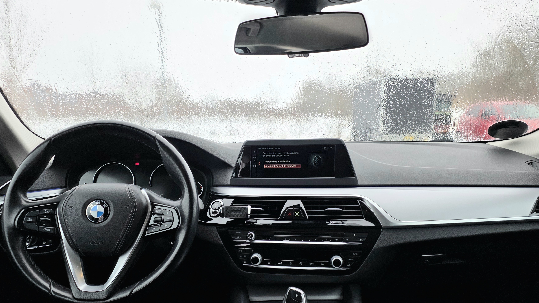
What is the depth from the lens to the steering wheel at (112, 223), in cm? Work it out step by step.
Opposite edges: (2, 216), (198, 216)
Physical size across the view: about 39.6 cm
Size in the image = 198 - 2 = 196 px
Focal length: about 410 px
Distance from the camera = focal length * physical size / size in the image = 410 * 39.6 / 196 = 82.8 cm
